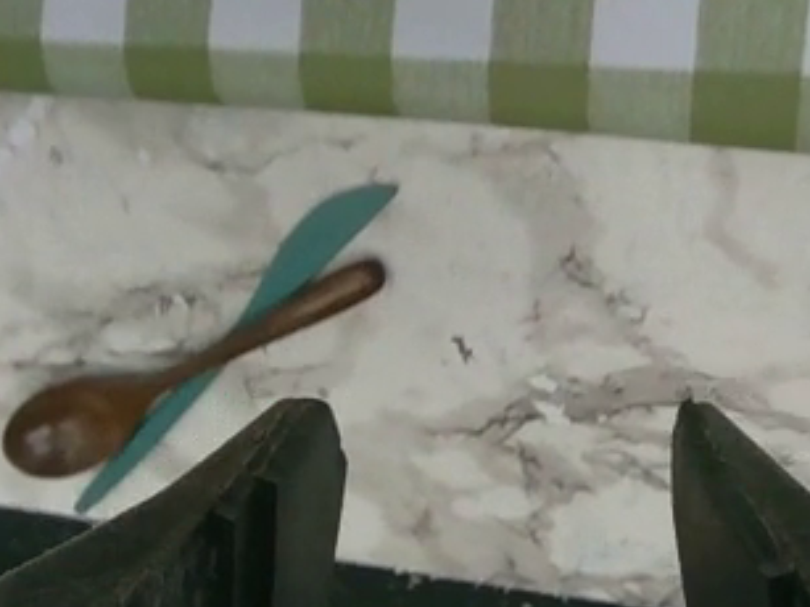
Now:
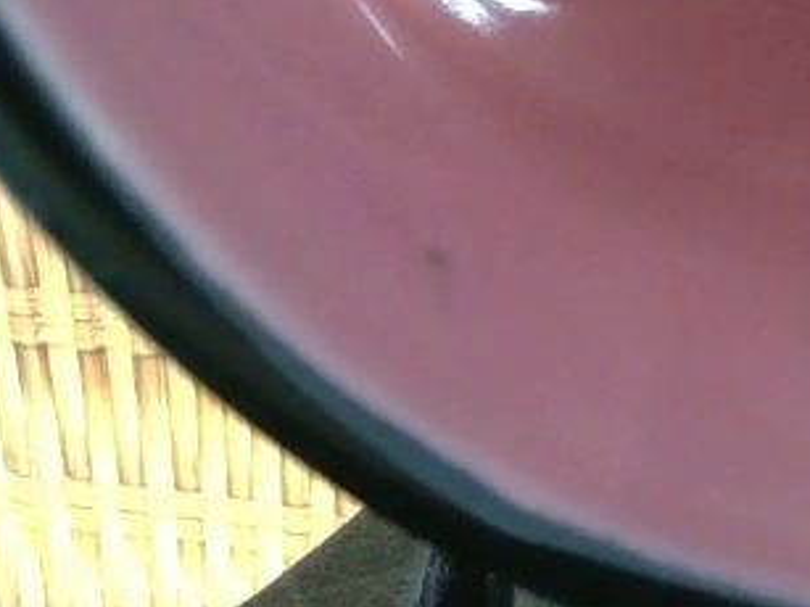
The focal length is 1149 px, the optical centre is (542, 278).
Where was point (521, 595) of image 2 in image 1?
on the gripper
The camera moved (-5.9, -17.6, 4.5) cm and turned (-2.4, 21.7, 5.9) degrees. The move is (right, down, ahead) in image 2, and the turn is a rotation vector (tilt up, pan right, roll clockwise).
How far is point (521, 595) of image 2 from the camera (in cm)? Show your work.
Match in image 1: it moves with the camera, so can't triangulate
Depth by eye ≈ 8.2 cm
